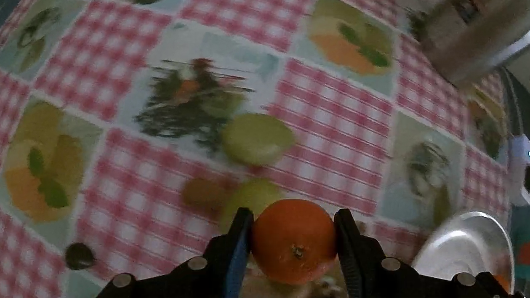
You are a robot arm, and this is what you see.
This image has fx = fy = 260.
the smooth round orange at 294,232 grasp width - 3.4 centimetres.
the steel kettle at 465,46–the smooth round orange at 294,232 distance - 31.5 centimetres.
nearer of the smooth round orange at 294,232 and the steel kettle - The smooth round orange.
